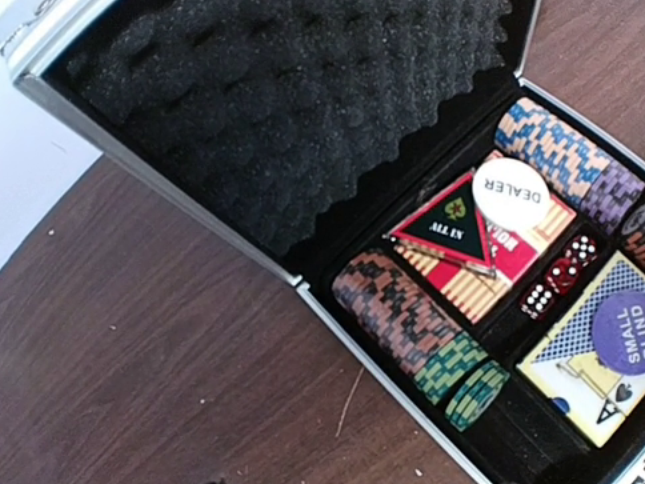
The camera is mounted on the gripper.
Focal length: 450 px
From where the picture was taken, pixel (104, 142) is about 9.8cm away.
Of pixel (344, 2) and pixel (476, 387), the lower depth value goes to pixel (344, 2).
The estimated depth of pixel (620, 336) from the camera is 19.5cm.
